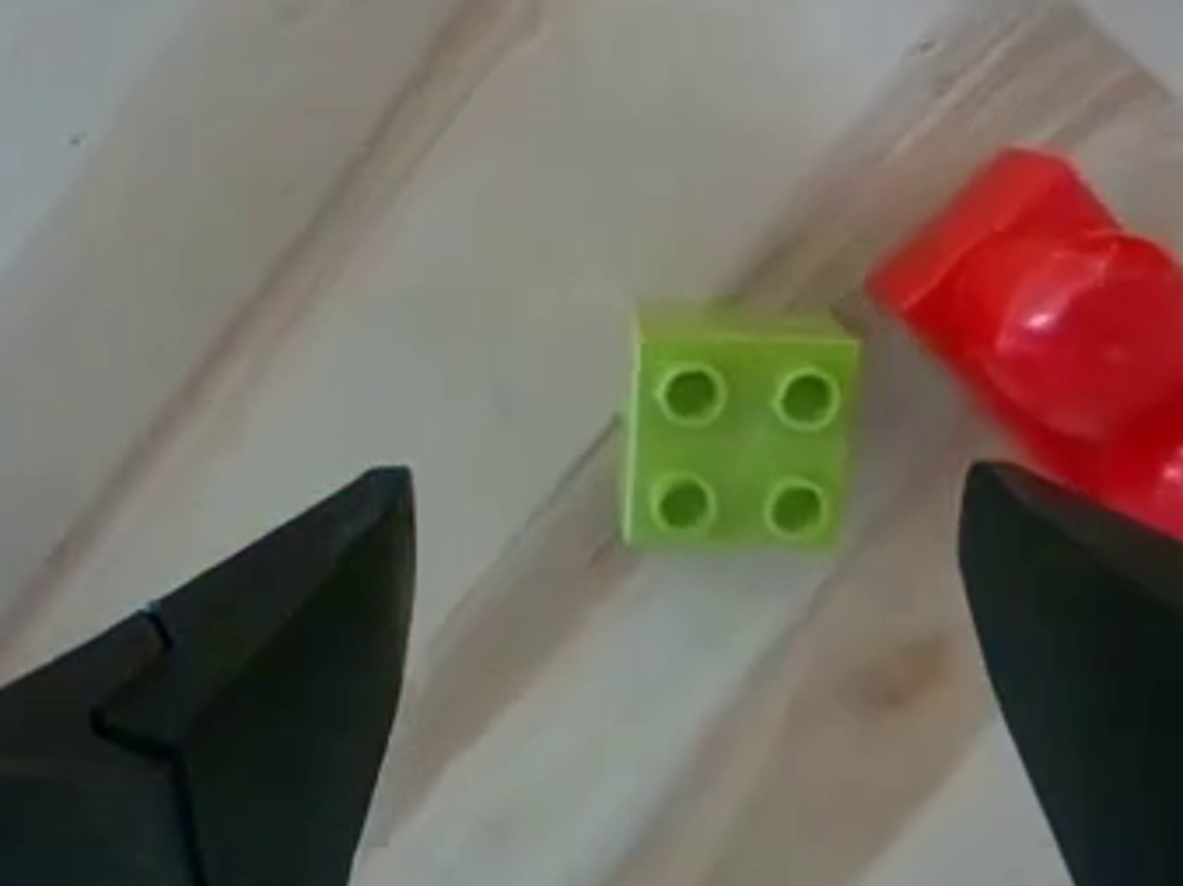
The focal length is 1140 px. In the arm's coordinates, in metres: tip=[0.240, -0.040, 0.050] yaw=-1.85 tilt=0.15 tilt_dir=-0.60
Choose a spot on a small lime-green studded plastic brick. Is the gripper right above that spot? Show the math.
Small lime-green studded plastic brick: at (743, 383)
Where the gripper would land: (651, 374)
Error right in the image: about 0.013 m
Error up in the image: about -0.001 m
Image right, in the arm's axes = (cos(yaw), sin(yaw)) = (cos(-1.85), sin(-1.85)) = (-0.276, -0.961)
Image up, in the arm's axes = (-sin(yaw), cos(yaw)) = (0.961, -0.276)
Move = error right * image right + error up * image up = 0.013 * (-0.276, -0.961) + (-0.001) * (0.961, -0.276) = (-0.005, -0.012) m
Target = tip + move = (0.240, -0.040) + (-0.005, -0.012) = (0.235, -0.052) m
Distance to move = sqrt((-0.005)^2 + (-0.012)^2) = 0.013 m
Lined up (within 0.02 m)? 0.013 < 0.02, so yes
